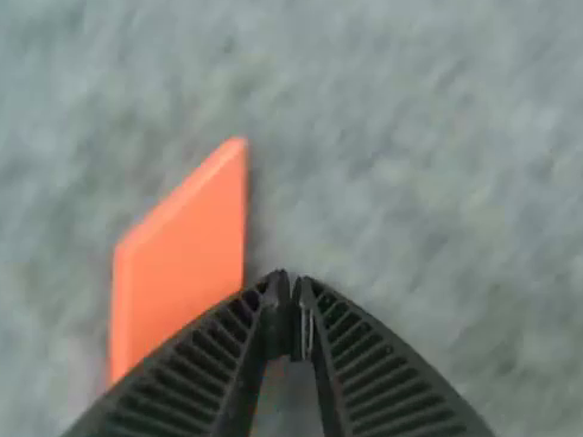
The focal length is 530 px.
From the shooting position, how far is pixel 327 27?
0.127 metres

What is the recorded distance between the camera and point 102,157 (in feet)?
0.385

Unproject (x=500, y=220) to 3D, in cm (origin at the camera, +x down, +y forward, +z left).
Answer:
(0.0, 12.6, -5.0)

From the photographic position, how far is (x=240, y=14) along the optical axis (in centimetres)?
12.5

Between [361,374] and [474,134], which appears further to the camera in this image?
[474,134]

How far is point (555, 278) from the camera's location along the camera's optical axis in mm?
127

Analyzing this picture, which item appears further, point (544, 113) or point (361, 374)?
point (544, 113)

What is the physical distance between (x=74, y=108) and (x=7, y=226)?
0.091 feet

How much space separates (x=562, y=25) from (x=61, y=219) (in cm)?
13.0

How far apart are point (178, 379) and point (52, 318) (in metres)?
0.037

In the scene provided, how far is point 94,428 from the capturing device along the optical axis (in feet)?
0.276

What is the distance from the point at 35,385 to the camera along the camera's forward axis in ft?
0.370

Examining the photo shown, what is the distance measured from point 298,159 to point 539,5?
0.076 m

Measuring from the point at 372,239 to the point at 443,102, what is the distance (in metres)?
0.038

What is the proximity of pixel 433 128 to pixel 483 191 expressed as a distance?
0.019 metres

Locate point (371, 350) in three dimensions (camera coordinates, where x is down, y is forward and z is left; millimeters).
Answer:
(25, 99, -15)

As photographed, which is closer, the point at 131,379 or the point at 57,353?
the point at 131,379

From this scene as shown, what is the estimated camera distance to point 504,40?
13.2 centimetres

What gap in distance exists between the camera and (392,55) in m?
0.128

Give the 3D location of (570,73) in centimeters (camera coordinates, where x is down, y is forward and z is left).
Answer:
(-3.7, 13.3, -7.2)

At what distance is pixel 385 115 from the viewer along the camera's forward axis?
0.413 ft
